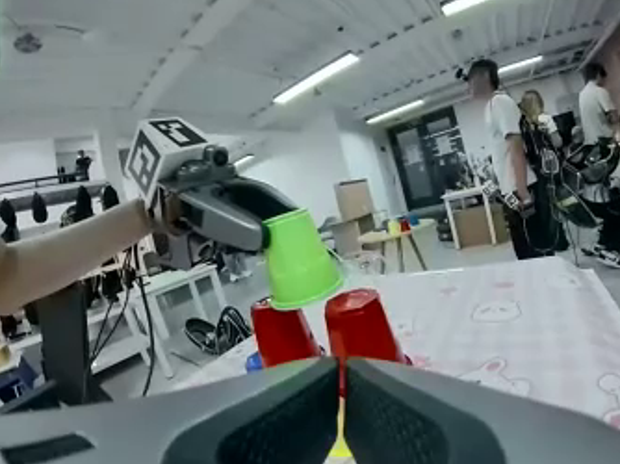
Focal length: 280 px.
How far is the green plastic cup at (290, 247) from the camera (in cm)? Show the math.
Real size ≈ 7.8 cm
Edge pixels: (278, 215), (311, 302)
Size in pixels = sqrt((311 - 278)^2 + (302 - 215)^2) = 93 px
Distance from the camera = focal length * real size / size in pixels = 280 * 7.8 / 93 = 23.5 cm
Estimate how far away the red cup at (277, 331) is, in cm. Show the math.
Real size ≈ 5.5 cm
Edge pixels: (255, 337), (307, 324)
Size in pixels = sqrt((307 - 255)^2 + (337 - 324)^2) = 54 px
Distance from the camera = focal length * real size / size in pixels = 280 * 5.5 / 54 = 28.5 cm
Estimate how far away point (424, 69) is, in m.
4.382
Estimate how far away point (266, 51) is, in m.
2.815
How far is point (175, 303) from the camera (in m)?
3.613
